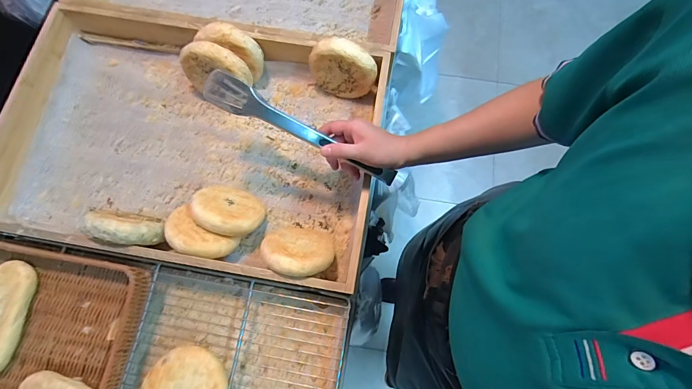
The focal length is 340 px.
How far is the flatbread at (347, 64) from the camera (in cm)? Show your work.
Opposite edges: (309, 67), (377, 67)
Real size ≈ 11.7 cm
Apparent size = 377 − 309 = 68 px
Distance from the camera = focal length × real size / apparent size = 340 × 11.7 / 68 = 58.5 cm
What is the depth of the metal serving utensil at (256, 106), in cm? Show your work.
Opposite edges: (206, 82), (395, 176)
Real size ≈ 28.8 cm
Apparent size = √((395 − 206)² + (176 − 82)²) = 211 px
Distance from the camera = focal length × real size / apparent size = 340 × 28.8 / 211 = 46.4 cm
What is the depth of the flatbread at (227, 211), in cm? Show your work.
Opposite edges: (190, 200), (264, 219)
Real size ≈ 12.2 cm
Apparent size = √((264 − 190)² + (219 − 200)²) = 76 px
Distance from the camera = focal length × real size / apparent size = 340 × 12.2 / 76 = 54.6 cm
